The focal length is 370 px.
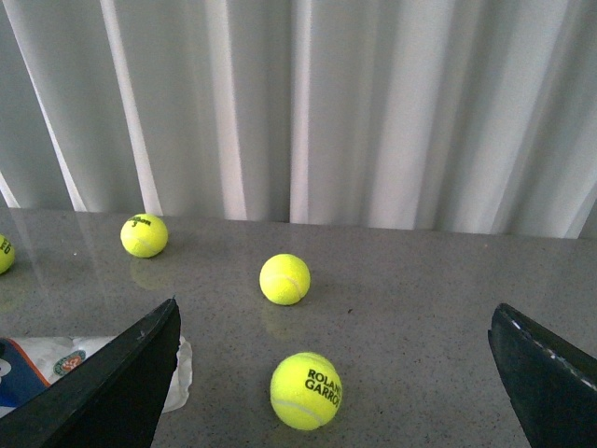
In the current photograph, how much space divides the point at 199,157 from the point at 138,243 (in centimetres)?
21.0

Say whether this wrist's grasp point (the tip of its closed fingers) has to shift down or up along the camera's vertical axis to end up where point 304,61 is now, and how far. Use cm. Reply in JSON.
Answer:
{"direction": "up", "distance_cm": 26.8}

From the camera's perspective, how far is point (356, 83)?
0.591 m

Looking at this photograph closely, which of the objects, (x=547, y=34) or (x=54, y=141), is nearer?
(x=547, y=34)

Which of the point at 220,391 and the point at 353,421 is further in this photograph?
the point at 220,391

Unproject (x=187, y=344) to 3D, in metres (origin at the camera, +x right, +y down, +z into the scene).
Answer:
(-0.133, 0.138, 0.439)

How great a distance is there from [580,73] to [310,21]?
0.425 m

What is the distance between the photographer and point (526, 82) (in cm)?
54.6

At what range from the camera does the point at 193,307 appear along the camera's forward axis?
0.496m

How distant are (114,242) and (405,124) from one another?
1.720 feet

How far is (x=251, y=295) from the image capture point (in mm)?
519

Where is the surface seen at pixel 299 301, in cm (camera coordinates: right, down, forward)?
(0.1, 10.0, 51.1)

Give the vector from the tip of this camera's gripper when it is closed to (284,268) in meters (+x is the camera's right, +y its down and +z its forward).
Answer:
(-0.027, 0.028, 0.374)

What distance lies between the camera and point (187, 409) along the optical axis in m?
0.367

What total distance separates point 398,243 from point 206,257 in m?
0.329

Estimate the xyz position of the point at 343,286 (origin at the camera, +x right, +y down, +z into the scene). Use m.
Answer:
(0.065, 0.084, 0.544)

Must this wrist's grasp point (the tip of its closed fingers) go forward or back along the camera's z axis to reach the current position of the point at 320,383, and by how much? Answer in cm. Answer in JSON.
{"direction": "forward", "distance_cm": 22.8}

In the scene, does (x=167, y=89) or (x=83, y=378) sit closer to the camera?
(x=83, y=378)

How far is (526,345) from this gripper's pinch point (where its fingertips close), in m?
0.047

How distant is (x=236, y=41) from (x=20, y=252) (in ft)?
1.583

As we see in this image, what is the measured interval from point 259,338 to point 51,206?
0.562m

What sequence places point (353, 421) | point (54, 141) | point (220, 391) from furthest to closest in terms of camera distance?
1. point (54, 141)
2. point (220, 391)
3. point (353, 421)

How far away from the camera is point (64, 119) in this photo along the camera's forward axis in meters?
0.614

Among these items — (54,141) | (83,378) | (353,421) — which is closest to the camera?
(83,378)

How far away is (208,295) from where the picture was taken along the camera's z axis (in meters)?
0.517

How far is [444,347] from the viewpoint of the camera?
0.446 m

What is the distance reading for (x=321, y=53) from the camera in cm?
54.0
